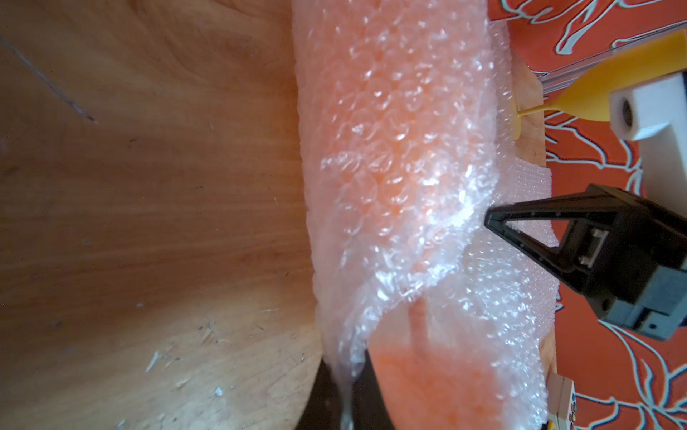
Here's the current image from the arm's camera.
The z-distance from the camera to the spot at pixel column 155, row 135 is four inches.
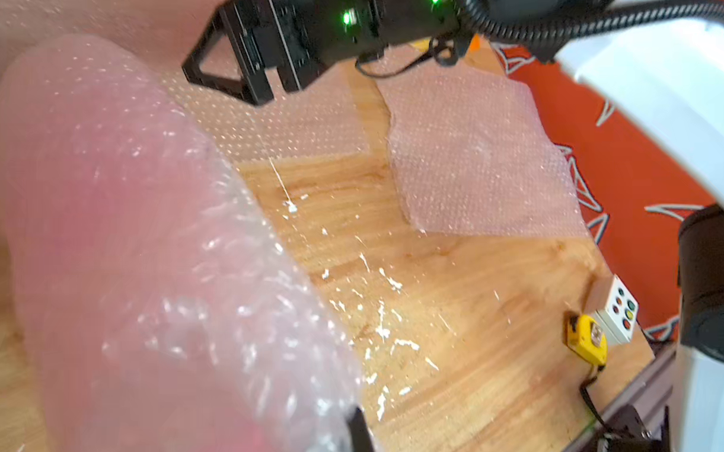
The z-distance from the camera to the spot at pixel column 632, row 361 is twenty-five inches.
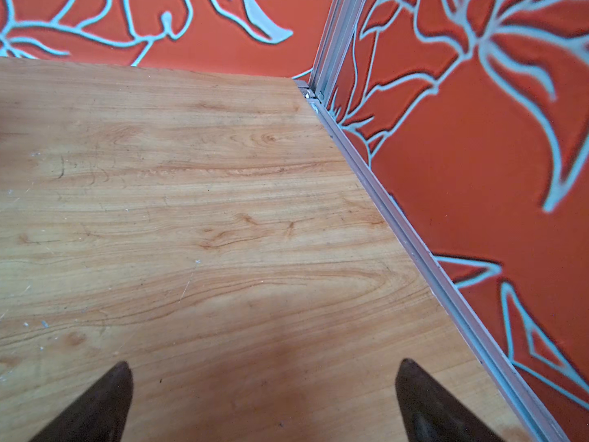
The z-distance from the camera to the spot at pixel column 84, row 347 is six inches.
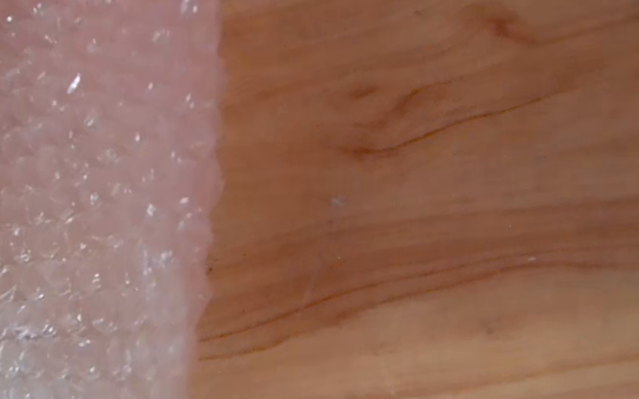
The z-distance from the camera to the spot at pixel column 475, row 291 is six inches.
